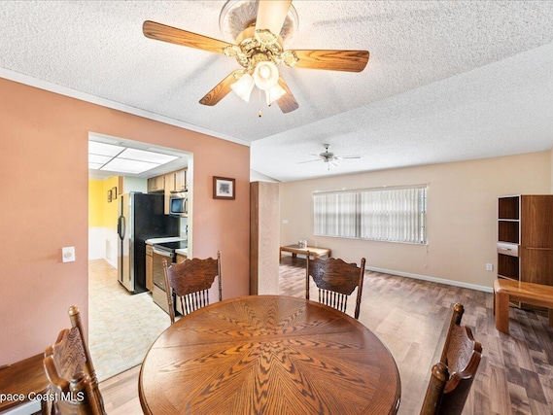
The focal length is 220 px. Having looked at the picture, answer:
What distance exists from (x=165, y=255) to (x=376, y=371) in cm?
296

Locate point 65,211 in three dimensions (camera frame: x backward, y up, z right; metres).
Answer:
(-1.64, -0.03, -1.65)

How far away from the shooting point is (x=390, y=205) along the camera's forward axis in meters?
5.25

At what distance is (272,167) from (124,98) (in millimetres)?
4042

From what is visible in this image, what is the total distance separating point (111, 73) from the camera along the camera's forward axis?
150cm

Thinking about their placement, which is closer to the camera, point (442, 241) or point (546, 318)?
point (546, 318)

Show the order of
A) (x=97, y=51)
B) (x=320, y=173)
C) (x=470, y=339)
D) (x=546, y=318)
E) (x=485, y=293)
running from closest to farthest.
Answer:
(x=470, y=339)
(x=97, y=51)
(x=546, y=318)
(x=485, y=293)
(x=320, y=173)

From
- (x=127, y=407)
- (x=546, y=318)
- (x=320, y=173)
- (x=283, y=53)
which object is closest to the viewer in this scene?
(x=283, y=53)

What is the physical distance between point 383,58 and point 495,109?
2.03 m

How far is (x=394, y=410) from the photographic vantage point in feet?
2.53

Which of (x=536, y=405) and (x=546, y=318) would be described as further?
(x=546, y=318)

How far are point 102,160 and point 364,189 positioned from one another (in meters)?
5.41

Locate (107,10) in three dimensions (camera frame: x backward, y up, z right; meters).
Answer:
(-1.03, 0.96, -0.82)

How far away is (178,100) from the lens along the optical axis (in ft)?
6.23

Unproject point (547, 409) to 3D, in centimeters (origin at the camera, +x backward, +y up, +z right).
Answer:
(-172, -145, 194)

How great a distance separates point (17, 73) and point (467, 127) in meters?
4.58

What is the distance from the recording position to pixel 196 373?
88cm

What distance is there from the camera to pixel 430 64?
1.53 metres

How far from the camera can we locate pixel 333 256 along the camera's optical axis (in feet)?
20.0

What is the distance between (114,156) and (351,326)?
363 centimetres

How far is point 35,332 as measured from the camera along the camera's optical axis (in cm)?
150

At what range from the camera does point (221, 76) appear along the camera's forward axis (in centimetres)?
158
